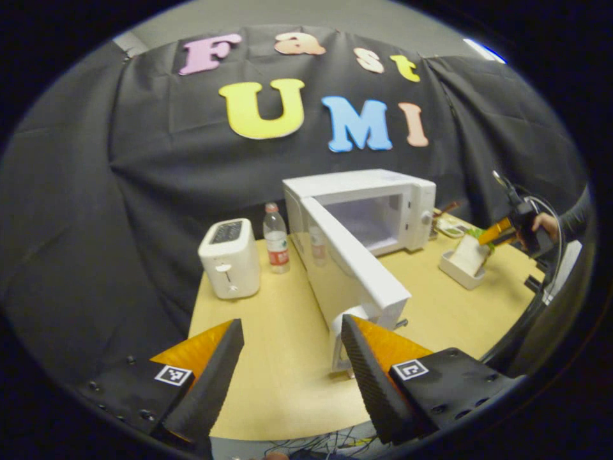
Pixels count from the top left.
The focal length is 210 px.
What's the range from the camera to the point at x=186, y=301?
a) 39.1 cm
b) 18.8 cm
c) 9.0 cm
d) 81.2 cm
d
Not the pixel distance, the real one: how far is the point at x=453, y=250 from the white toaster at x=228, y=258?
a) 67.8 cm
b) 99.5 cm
a
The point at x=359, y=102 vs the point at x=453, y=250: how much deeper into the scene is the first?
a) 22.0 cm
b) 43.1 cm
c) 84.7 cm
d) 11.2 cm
a
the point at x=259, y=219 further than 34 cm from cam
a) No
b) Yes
b
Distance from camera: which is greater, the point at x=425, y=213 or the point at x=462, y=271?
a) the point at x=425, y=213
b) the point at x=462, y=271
a
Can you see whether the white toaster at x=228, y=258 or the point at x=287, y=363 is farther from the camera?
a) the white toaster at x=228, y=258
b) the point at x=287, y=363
a
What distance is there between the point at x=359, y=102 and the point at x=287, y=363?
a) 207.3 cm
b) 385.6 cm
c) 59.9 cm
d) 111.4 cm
d
